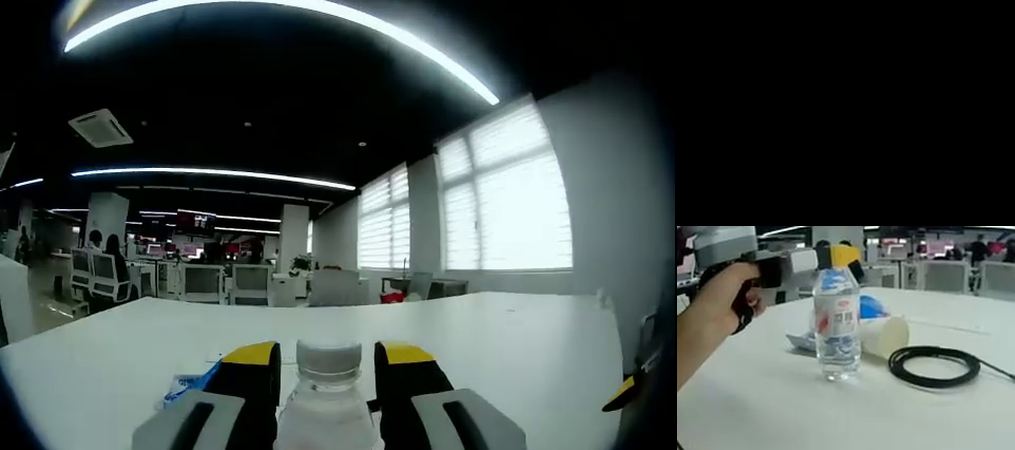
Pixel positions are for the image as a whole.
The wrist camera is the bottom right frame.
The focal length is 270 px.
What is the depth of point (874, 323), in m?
0.416
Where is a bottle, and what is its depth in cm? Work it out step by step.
Position in the image: (835, 326)
Opposite edges: (815, 324), (858, 324)
Size in pixels = 858 - 815 = 43 px
True size ≈ 5.5 cm
Depth = focal length × true size / size in pixels = 270 × 5.5 / 43 = 34.5 cm
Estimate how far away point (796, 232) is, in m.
5.375
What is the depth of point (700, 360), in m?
0.230
